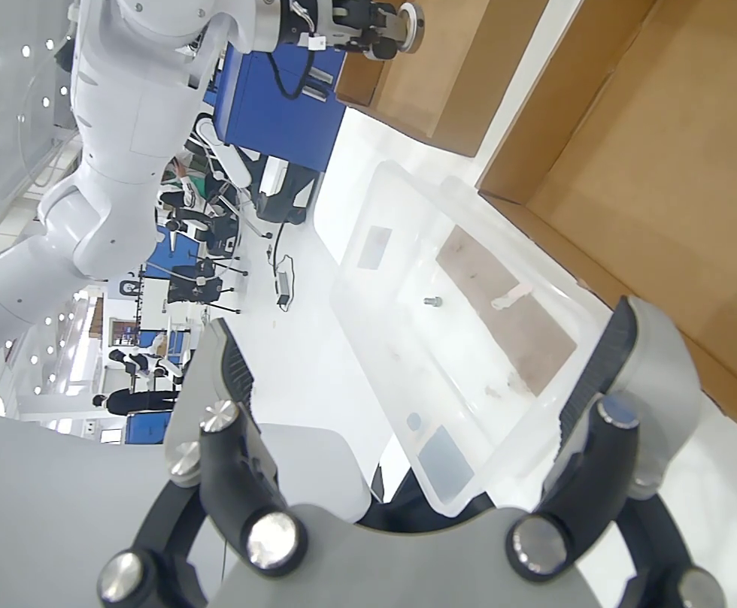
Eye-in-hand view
- Which is nearer to the camera, would you say: the point at (566, 81) or the point at (162, 133)?
- The point at (566, 81)
- Is the point at (315, 92) farther from the camera than the point at (100, 559), or is it the other way around?
- The point at (315, 92)
- The point at (232, 135) — depth?
- ~1.239 m
